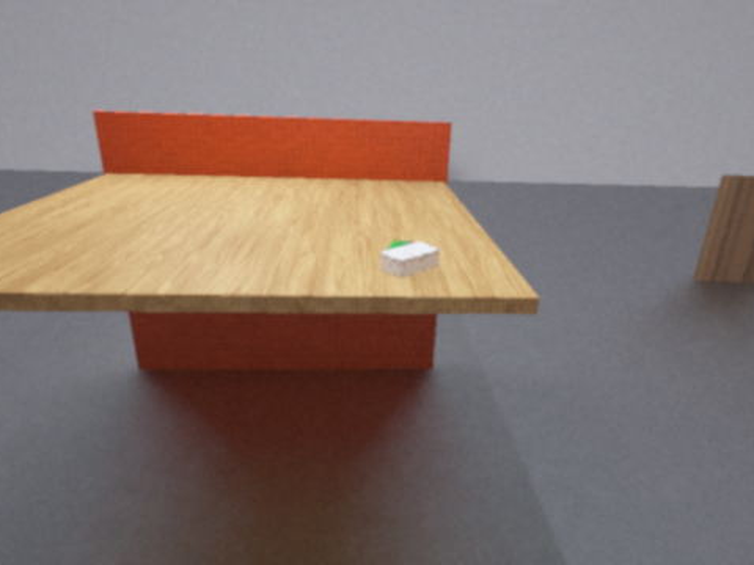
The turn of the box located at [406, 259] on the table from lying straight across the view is 41°.
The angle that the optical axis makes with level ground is 22°.
